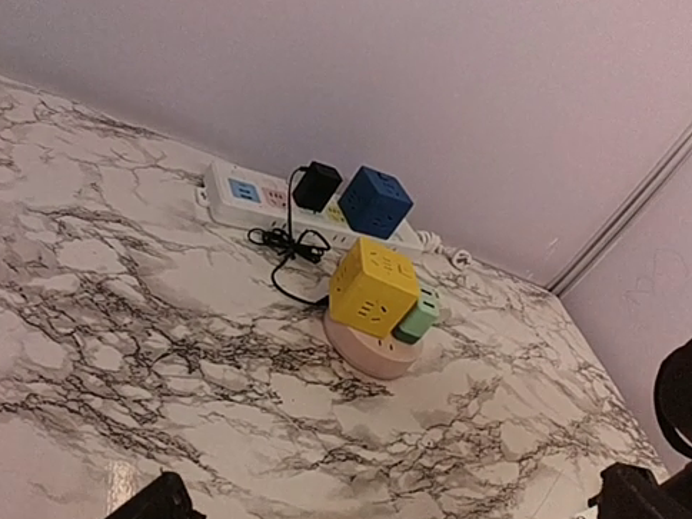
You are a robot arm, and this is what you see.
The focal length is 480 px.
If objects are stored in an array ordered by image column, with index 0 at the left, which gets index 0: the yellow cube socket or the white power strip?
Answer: the white power strip
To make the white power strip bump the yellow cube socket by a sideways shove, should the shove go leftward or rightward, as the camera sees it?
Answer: rightward
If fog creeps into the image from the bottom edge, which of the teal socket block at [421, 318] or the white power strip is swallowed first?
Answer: the teal socket block
